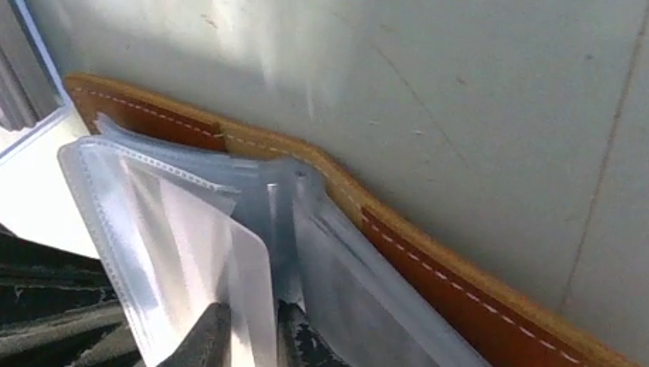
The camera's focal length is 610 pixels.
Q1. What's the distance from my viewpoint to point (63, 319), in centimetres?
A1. Its depth is about 15.8 centimetres.

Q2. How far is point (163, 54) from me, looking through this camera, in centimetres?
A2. 13.7 centimetres or so.

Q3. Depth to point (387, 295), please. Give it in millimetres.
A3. Maybe 120 millimetres.

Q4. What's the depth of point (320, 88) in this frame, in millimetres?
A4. Looks like 112 millimetres.

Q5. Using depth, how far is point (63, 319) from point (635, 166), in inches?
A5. The distance is about 5.5 inches.

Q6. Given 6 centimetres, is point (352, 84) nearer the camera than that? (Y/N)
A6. N

